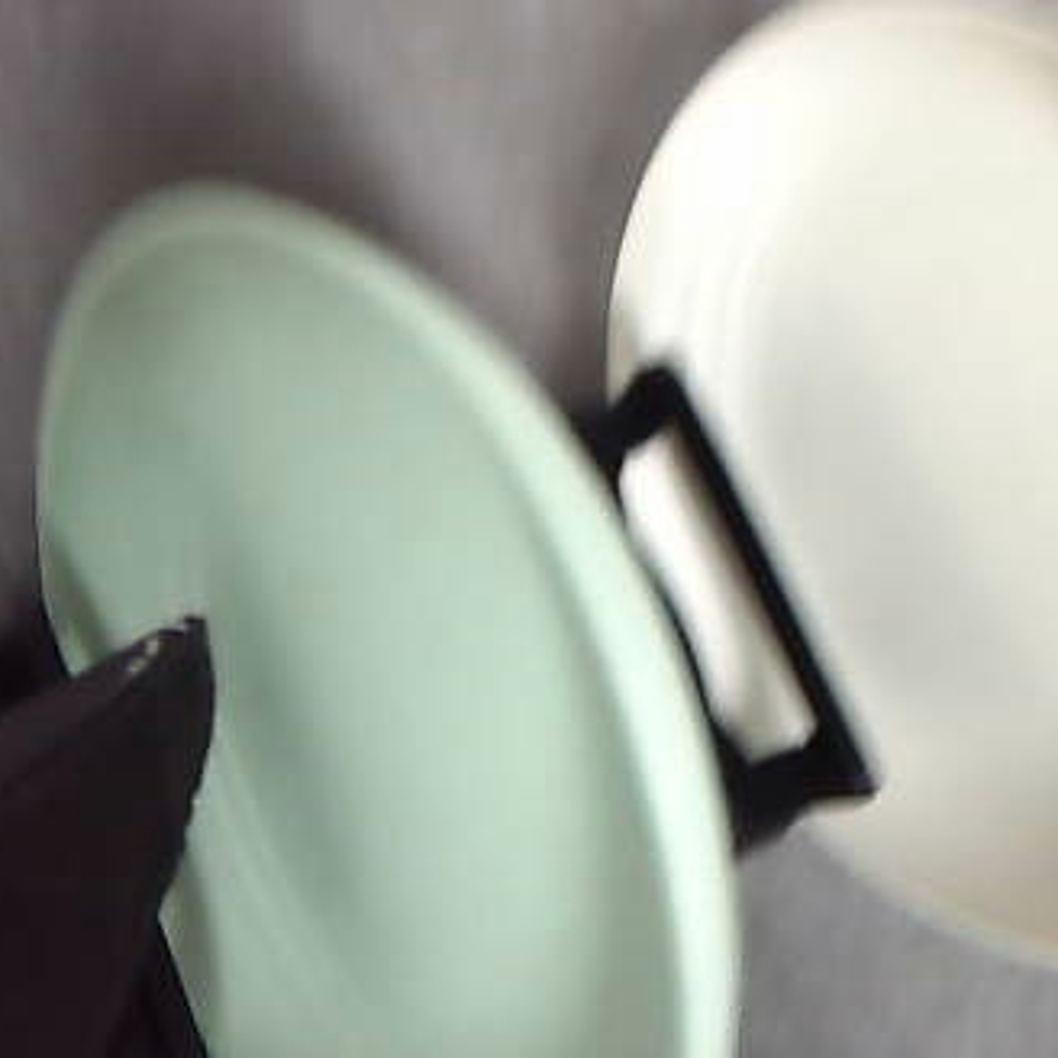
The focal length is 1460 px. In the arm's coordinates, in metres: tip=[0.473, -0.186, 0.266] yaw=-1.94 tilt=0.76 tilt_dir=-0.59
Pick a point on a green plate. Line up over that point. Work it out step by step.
Green plate: pixel (449, 917)
Going straight down, the gripper lands at: (540, 784)
Error right in the image ≈ -0.010 m
Error up in the image ≈ -0.018 m
Image right, in the arm's axes = (cos(yaw), sin(yaw)) = (cos(-1.94), sin(-1.94)) = (-0.361, -0.933)
Image up, in the arm's axes = (-sin(yaw), cos(yaw)) = (0.933, -0.361)
Move = error right × image right + error up × image up = -0.010 × (-0.361, -0.933) + (-0.018) × (0.933, -0.361) = (-0.013, 0.016) m
Target = tip + move = (0.473, -0.186) + (-0.013, 0.016) = (0.460, -0.170) m
Length of the move = √((-0.013)² + 0.016²) = 0.021 m
Already lined up (within 0.02 m)? 0.021 ≥ 0.02, so no
